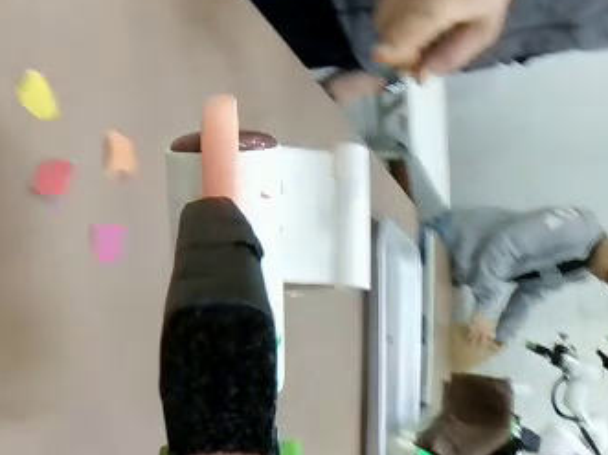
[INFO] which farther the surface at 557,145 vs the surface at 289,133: The surface at 557,145.
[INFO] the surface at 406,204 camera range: 124 cm.
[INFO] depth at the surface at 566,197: 408 cm.
